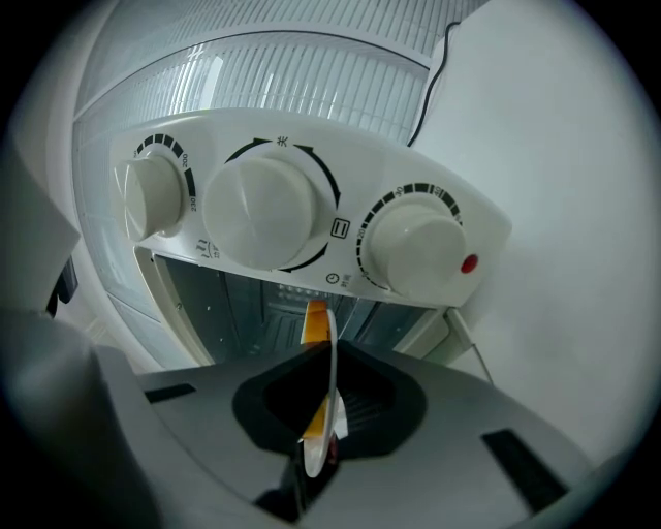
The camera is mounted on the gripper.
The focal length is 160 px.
Question: Is the spot at pixel <227, 301> nearer than 10 inches to the camera or not?
Answer: yes

Question: Is the control panel at <311, 208> nearer than 4 inches to the camera or not?
Answer: yes

Question: Is the spot at pixel <295, 187> nearer than 2.4 inches to the camera or not?
Answer: yes

Question: Is the spot at pixel <219, 286> nearer than 15 inches to the camera or not?
Answer: yes

